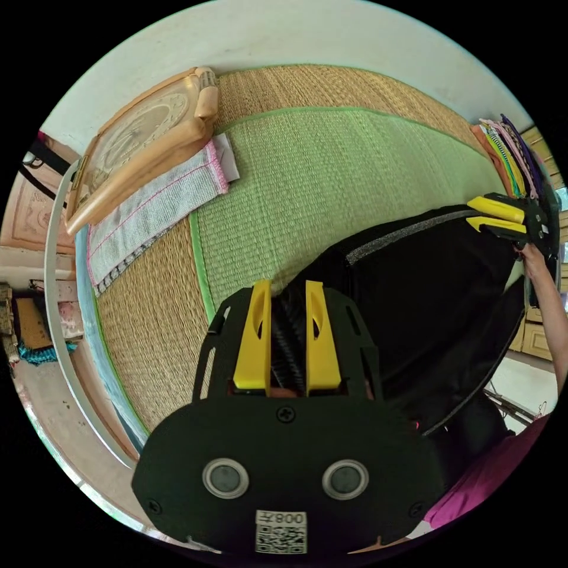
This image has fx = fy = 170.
**Please tell me the depth of point (351, 200) as seen from the camera.
A) 20.9 in
B) 10.5 in
C) 5.3 in**
B

**Length of the straight line joining point (270, 157) and point (351, 200)?
A) 3.5 in
B) 6.8 in**
B

**How far would I have to move to get from point (400, 303) to point (262, 184) in a straight line?
A) 27.7 in
B) 13.2 in
C) 19.1 in**
B

**Find the distance between point (399, 249) and point (398, 345).
A) 7.2 in
B) 3.0 in
C) 4.6 in**
A

**What's the range from the camera to point (399, 249)?
A) 10.5 in
B) 17.3 in
C) 6.4 in
D) 28.5 in**
A

**Depth to point (294, 264), please.
A) 6.3 in
B) 3.8 in
C) 2.2 in
D) 10.5 in**
D

